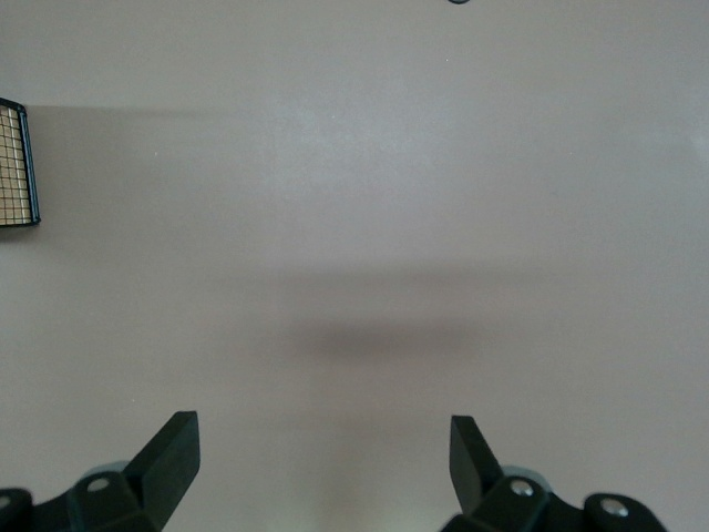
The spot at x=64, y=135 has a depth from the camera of 0.57 m.
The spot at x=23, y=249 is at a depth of 0.59 m.
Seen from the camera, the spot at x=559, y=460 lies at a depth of 0.62 m.
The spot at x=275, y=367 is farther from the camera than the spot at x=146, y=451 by 0.49 m.
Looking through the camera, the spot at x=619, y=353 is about 0.59 m away.
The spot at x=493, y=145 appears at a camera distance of 0.56 m.
